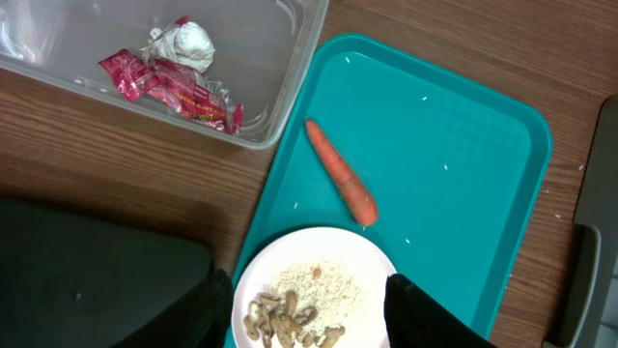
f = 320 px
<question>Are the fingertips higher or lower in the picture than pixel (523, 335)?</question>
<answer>higher</answer>
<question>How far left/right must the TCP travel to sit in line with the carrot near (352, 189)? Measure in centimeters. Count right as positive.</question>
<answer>4.5</answer>
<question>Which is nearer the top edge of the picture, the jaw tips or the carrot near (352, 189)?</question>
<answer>the carrot near (352, 189)</answer>
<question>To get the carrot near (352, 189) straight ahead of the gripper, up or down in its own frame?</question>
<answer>down</answer>
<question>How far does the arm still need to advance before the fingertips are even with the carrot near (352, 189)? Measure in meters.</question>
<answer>0.219</answer>
